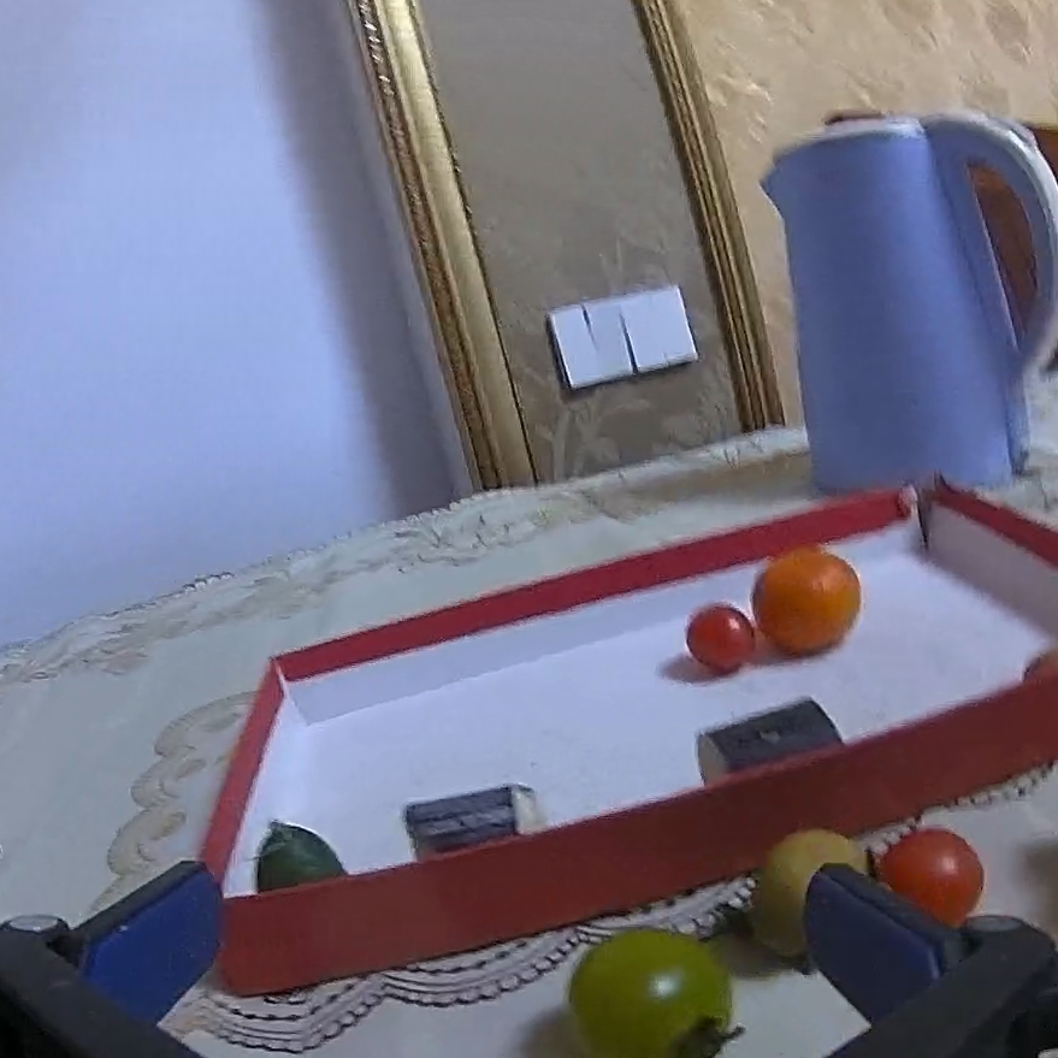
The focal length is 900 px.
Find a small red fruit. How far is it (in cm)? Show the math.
Position in the image: (719, 632)
Edge pixels: (696, 613), (747, 664)
Size in the image = sqrt((747 - 696)^2 + (664 - 613)^2) = 72 px
Actual size: about 2.8 cm
Depth = focal length * actual size / size in the image = 900 * 2.8 / 72 = 35.0 cm
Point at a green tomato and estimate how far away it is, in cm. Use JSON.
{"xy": [651, 1012], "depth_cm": 16.3}
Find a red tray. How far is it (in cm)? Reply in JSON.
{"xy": [504, 686], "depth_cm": 37.7}
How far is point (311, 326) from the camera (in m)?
0.972
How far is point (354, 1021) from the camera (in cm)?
21.3
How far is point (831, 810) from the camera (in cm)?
22.4
